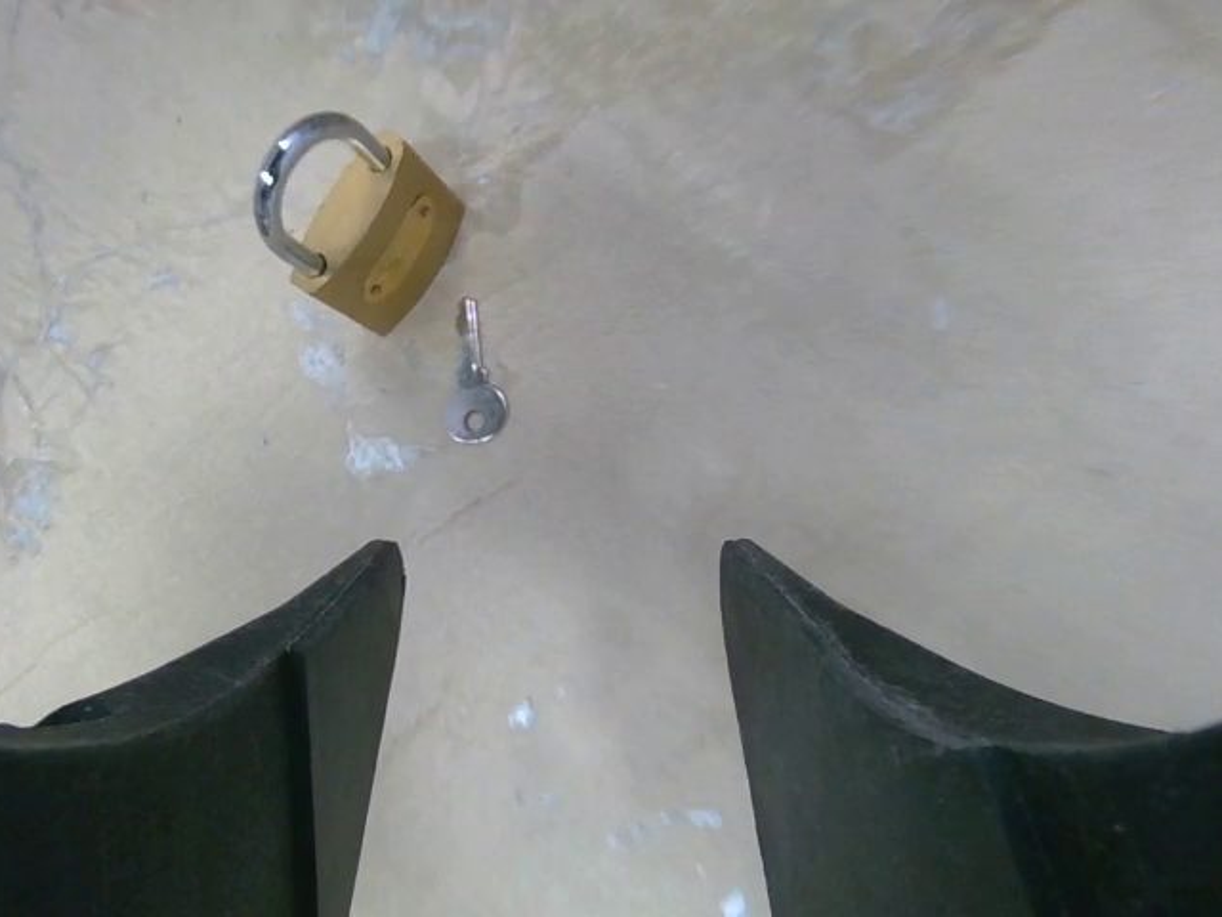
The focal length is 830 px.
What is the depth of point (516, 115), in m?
0.25
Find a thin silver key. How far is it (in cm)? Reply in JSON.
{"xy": [478, 405], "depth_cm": 24.3}
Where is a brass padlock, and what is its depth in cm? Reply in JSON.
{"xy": [382, 230], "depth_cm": 22.3}
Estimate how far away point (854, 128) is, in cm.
22.3
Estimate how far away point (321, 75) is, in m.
0.28
